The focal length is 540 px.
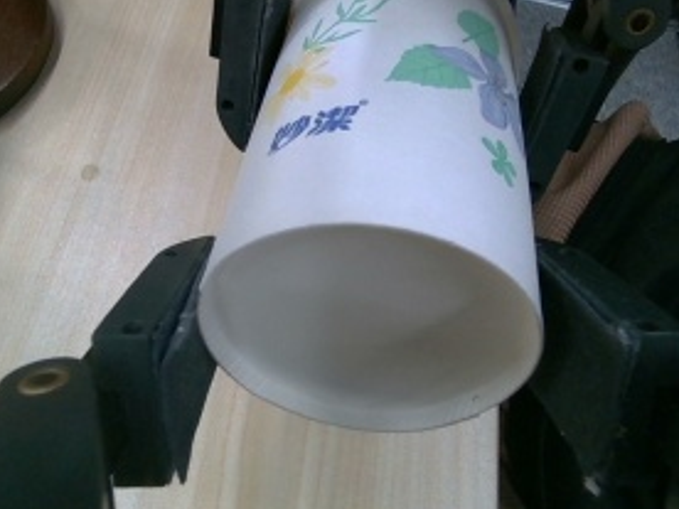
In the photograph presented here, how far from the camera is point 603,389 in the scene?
0.067 m

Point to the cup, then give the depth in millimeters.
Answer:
[385, 168], 65 millimeters

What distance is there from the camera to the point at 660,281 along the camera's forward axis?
24.1 centimetres

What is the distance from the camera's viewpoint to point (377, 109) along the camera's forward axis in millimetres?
72

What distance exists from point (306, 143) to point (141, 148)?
136mm

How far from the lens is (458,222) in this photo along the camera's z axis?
63mm

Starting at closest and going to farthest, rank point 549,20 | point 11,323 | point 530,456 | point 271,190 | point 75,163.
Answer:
point 271,190 → point 11,323 → point 75,163 → point 530,456 → point 549,20

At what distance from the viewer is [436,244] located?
2.43 inches

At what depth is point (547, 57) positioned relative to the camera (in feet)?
0.362

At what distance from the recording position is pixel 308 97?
0.078m

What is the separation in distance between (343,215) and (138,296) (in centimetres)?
3.4

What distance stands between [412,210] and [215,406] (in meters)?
0.121

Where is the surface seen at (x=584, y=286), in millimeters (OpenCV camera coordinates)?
(33, 4, 73)

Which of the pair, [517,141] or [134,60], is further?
[134,60]

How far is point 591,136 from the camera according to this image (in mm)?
311

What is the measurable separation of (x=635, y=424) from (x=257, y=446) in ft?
0.386

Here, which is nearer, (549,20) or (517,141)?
(517,141)

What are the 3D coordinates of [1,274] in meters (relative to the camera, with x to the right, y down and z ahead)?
(-0.106, 0.006, 0.162)
